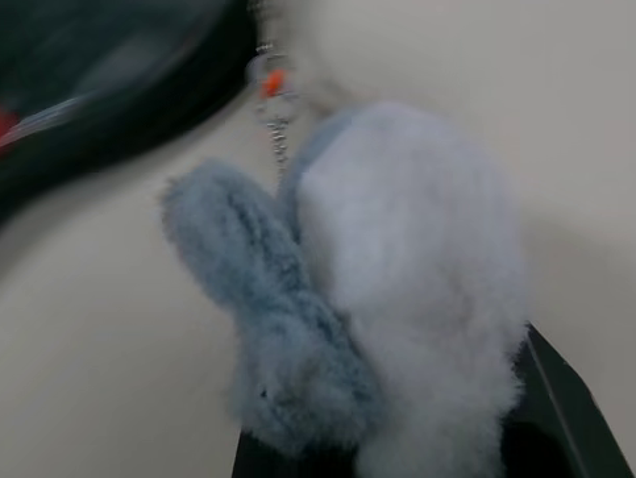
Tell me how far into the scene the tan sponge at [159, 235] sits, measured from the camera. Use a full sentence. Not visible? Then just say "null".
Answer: null
What distance is the fluffy grey-blue tag at [365, 314] from the camera at? Use a full sentence. Not visible? Then just say "null".
Answer: The range from the camera to the fluffy grey-blue tag at [365, 314] is 2.4 inches.
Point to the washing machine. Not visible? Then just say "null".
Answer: null
